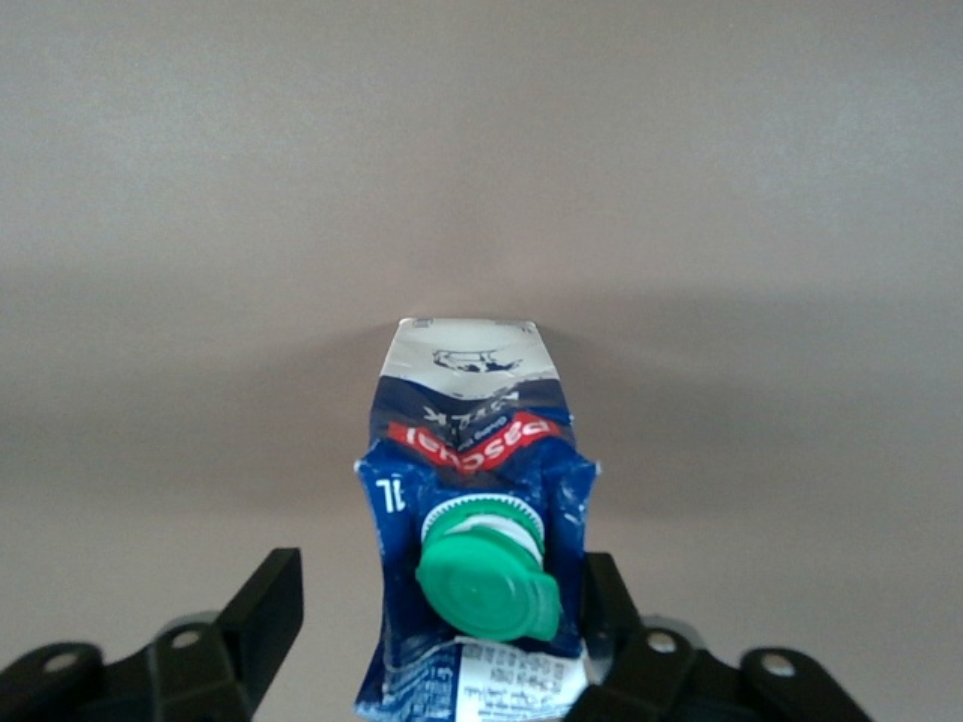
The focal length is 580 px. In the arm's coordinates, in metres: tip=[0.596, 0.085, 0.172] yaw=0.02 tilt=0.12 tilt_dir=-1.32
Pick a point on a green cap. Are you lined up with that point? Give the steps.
Green cap: at (485, 584)
Going straight down, the gripper lands at: (447, 575)
Gap right in the picture ≈ 0.010 m
Gap up in the picture ≈ 0.016 m
Picture right, in the arm's axes = (cos(yaw), sin(yaw)) = (cos(0.02), sin(0.02)) = (1.000, 0.020)
Picture up, in the arm's axes = (-sin(yaw), cos(yaw)) = (-0.020, 1.000)
Move = gap right × picture right + gap up × picture up = 0.010 × (1.000, 0.020) + 0.016 × (-0.020, 1.000) = (0.010, 0.016) m
Goal = tip + move = (0.596, 0.085) + (0.010, 0.016) = (0.606, 0.101) m
Distance to move = √(0.010² + 0.016²) = 0.019 m
Lined up (within 0.02 m)? 0.019 < 0.02, so yes
